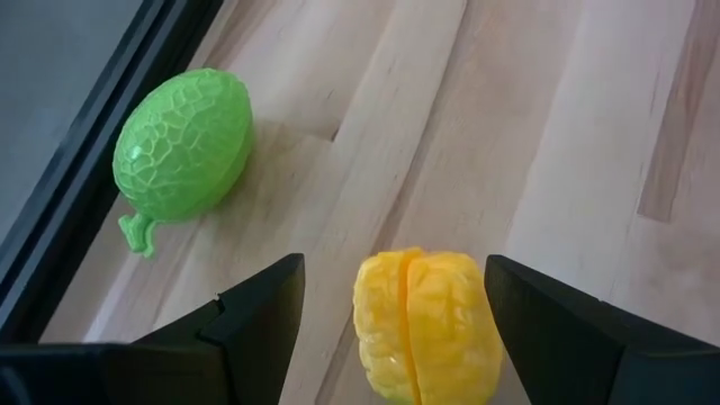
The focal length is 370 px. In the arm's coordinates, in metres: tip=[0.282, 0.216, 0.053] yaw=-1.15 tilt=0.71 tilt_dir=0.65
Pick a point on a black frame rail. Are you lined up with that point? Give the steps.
Black frame rail: pixel (101, 169)
Where the gripper would land if it went straight down: (399, 273)
Offset right in the picture ~ -0.143 m
Offset up in the picture ~ 0.057 m
Picture right, in the arm's axes = (cos(yaw), sin(yaw)) = (cos(-1.15), sin(-1.15)) = (0.408, -0.913)
Picture up, in the arm's axes = (-sin(yaw), cos(yaw)) = (0.913, 0.408)
Move = offset right * picture right + offset up * picture up = -0.143 * (0.408, -0.913) + 0.057 * (0.913, 0.408) = (-0.006, 0.154) m
New position = tip + move = (0.282, 0.216) + (-0.006, 0.154) = (0.276, 0.370) m
Distance to move = sqrt((-0.006)**2 + 0.154**2) = 0.154 m
Lined up (within 0.02 m)? 0.154 >= 0.02, so no
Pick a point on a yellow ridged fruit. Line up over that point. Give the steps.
Yellow ridged fruit: pixel (428, 326)
Where the gripper would land if it went straight down: (399, 273)
Offset right in the picture ~ 0.008 m
Offset up in the picture ~ -0.017 m
Picture right, in the arm's axes = (cos(yaw), sin(yaw)) = (cos(-1.15), sin(-1.15)) = (0.408, -0.913)
Picture up, in the arm's axes = (-sin(yaw), cos(yaw)) = (0.913, 0.408)
Move = offset right * picture right + offset up * picture up = 0.008 * (0.408, -0.913) + (-0.017) * (0.913, 0.408) = (-0.012, -0.014) m
New position = tip + move = (0.282, 0.216) + (-0.012, -0.014) = (0.270, 0.202) m
Distance to move = sqrt((-0.012)**2 + (-0.014)**2) = 0.018 m
Lined up before the move (within 0.02 m)? 0.018 < 0.02, so yes
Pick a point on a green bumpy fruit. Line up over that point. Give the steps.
Green bumpy fruit: pixel (180, 146)
Where the gripper would land if it went straight down: (399, 273)
Offset right in the picture ~ -0.079 m
Offset up in the picture ~ 0.048 m
Picture right, in the arm's axes = (cos(yaw), sin(yaw)) = (cos(-1.15), sin(-1.15)) = (0.408, -0.913)
Picture up, in the arm's axes = (-sin(yaw), cos(yaw)) = (0.913, 0.408)
Move = offset right * picture right + offset up * picture up = -0.079 * (0.408, -0.913) + 0.048 * (0.913, 0.408) = (0.012, 0.092) m
New position = tip + move = (0.282, 0.216) + (0.012, 0.092) = (0.294, 0.308) m
Distance to move = sqrt(0.012**2 + 0.092**2) = 0.093 m
Lined up before the move (within 0.02 m)? 0.093 >= 0.02, so no
